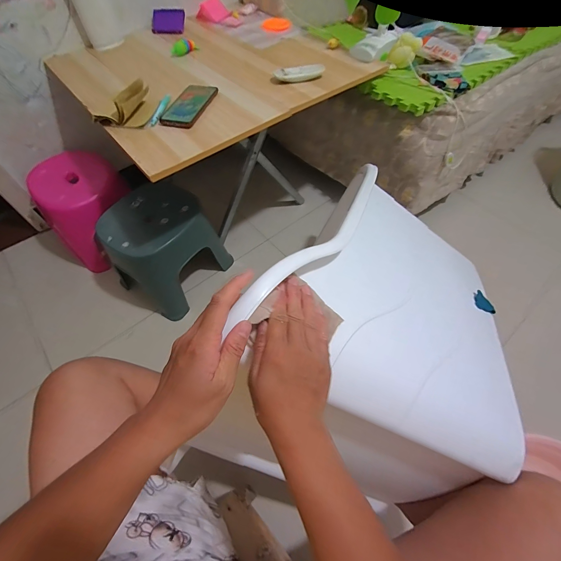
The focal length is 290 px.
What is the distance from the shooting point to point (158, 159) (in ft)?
1.937

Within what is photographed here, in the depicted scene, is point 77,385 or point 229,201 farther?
point 229,201

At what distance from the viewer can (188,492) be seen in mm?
457

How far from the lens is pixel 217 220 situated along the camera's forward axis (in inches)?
39.13

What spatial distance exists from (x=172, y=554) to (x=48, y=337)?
85.9 cm

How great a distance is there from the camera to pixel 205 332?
0.246m

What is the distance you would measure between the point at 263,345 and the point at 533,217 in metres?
1.235

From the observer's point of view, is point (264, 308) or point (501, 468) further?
point (501, 468)

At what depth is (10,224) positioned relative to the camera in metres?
1.182

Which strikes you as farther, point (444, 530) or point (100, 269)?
point (100, 269)

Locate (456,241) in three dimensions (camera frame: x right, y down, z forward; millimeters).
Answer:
(680, -150, 1129)

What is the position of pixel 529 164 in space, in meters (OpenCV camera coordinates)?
(1.230, -0.574, 1.446)

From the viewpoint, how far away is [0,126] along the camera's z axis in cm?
88.0

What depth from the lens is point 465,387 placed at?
1.421 ft

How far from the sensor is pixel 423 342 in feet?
1.642

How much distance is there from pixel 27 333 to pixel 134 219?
557 millimetres

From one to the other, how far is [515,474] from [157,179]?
70.3 cm

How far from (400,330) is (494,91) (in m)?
0.895

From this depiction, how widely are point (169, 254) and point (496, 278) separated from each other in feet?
3.603

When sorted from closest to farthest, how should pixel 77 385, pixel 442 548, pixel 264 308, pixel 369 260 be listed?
1. pixel 264 308
2. pixel 442 548
3. pixel 77 385
4. pixel 369 260

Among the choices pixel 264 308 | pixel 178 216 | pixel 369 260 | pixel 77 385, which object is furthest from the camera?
pixel 178 216

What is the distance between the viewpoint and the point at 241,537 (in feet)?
1.558

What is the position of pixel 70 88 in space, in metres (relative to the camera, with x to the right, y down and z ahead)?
(-0.541, -0.495, 0.754)
